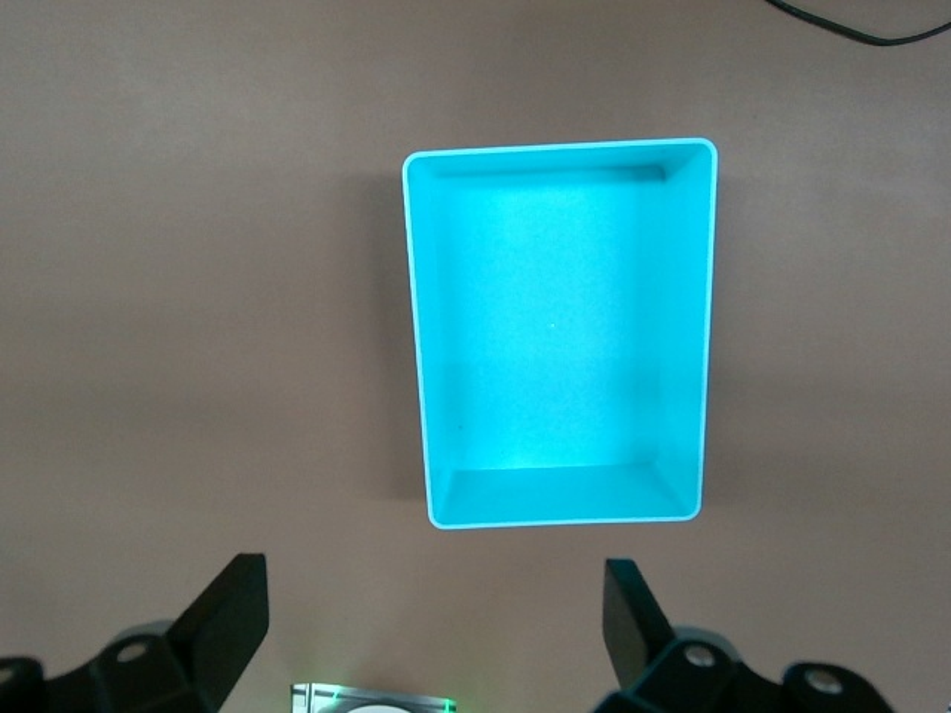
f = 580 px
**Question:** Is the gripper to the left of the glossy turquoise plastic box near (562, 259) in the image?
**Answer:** yep

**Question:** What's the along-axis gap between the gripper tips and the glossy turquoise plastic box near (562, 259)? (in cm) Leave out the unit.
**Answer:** 41

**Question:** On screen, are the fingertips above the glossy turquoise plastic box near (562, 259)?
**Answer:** nope

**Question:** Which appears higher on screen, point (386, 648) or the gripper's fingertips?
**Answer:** the gripper's fingertips

